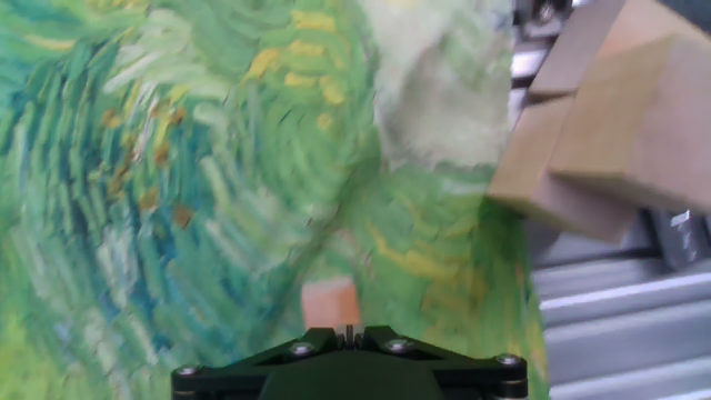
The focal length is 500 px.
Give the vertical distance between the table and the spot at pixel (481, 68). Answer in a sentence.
Its height is 0.0 centimeters.
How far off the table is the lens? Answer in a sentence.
The camera is at 31.5 centimeters.
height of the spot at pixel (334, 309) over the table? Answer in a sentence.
Its height is 3.0 centimeters.
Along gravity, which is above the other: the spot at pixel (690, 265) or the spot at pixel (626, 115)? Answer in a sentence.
The spot at pixel (626, 115) is higher.
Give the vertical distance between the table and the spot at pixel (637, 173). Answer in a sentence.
It's 12.0 centimeters up.
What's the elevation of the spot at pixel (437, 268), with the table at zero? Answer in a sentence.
It's 0.0 centimeters up.
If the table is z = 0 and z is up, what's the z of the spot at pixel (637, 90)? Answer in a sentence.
Its height is 10.7 centimeters.
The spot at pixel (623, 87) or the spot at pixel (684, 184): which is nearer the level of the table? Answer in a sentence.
The spot at pixel (623, 87) is lower.
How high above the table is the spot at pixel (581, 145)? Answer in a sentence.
Its height is 8.5 centimeters.
